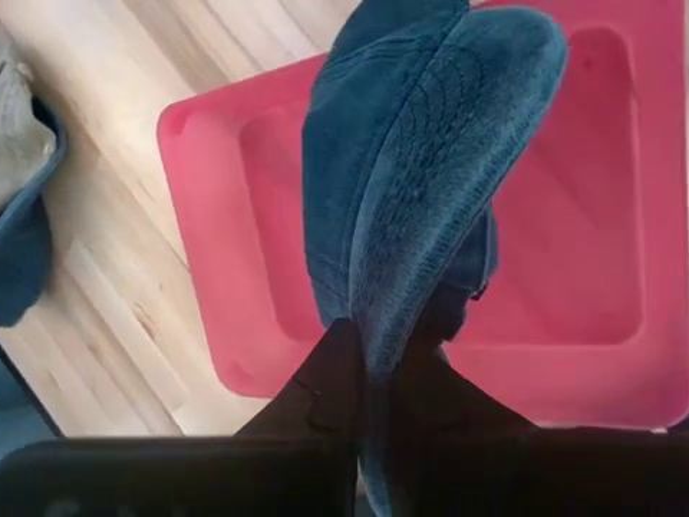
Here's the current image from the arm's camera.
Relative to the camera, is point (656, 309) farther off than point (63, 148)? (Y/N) N
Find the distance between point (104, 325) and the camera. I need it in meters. ~0.453 m
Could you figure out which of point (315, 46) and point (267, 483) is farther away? Point (315, 46)
